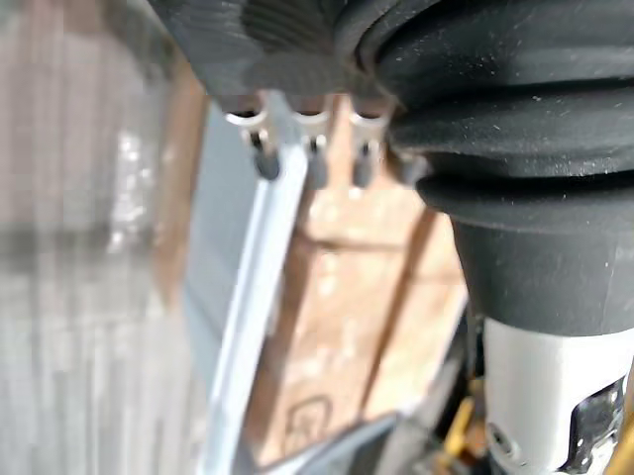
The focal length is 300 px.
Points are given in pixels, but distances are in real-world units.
Q: Distance between point (186, 422) and point (47, 179) please
Answer in a sentence.
A: Point (47, 179) lies at a distance from point (186, 422) of about 80.2 centimetres.
Q: How far from the camera would you say point (145, 172) is? Tell me briefly.
A: Point (145, 172) is at a depth of 58.8 centimetres.
Q: So how far is point (473, 222) from point (313, 169)? Tell me briefly.
A: The 3D distance between point (473, 222) and point (313, 169) comes to 11.9 centimetres.
Q: Order point (473, 222) and point (186, 422) by distance to the camera: which is closest? Answer in a sentence.
A: Between point (473, 222) and point (186, 422), the lens is nearest to point (473, 222).
